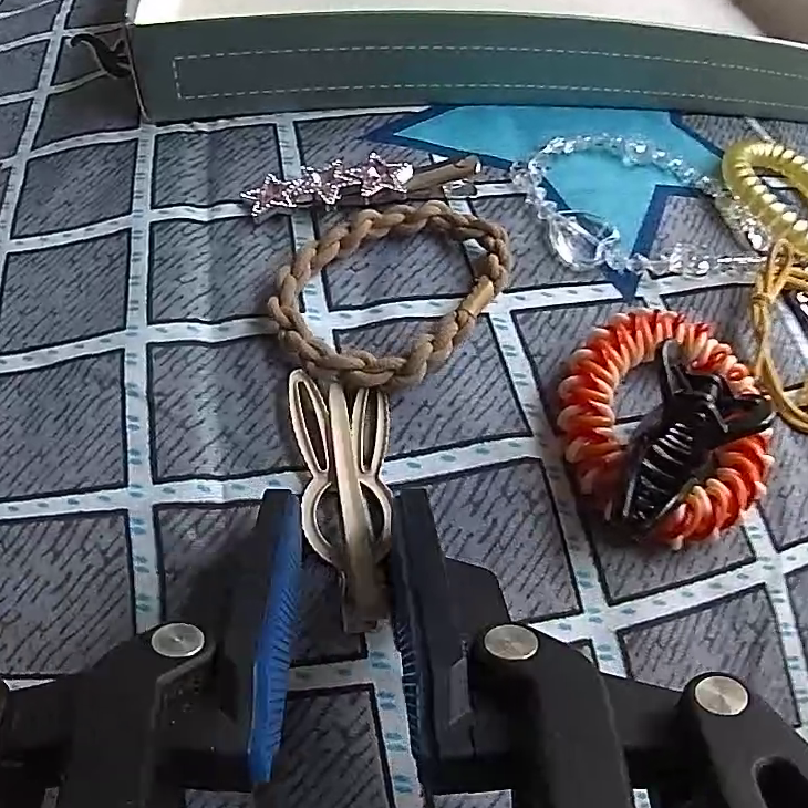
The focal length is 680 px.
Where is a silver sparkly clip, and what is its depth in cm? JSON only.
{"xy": [337, 185], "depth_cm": 17.6}
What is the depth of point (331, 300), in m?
0.163
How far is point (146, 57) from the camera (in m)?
0.180
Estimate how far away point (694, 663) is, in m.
0.112
